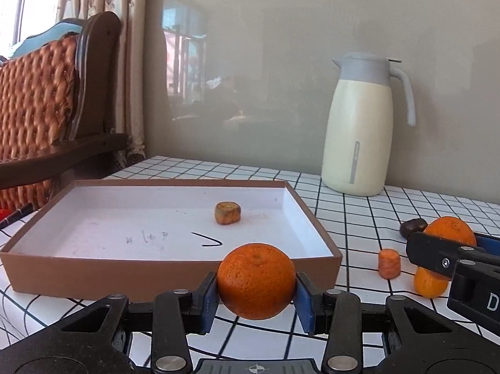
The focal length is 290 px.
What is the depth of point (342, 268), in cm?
30.6
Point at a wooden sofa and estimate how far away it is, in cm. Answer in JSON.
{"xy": [22, 106], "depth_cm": 57.7}
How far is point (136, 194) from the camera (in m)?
0.398
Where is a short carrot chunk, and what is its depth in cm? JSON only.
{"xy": [388, 263], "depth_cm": 28.3}
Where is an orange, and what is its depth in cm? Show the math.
Position in the image: (256, 281)
Edges: (217, 281), (295, 281)
Size in the image = 295 - 217 = 78 px
Actual size ≈ 3.6 cm
Depth = focal length · actual size / size in the image = 290 · 3.6 / 78 = 13.4 cm
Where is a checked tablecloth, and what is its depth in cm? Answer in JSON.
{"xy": [372, 348], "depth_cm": 19.6}
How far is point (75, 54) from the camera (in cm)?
52.7
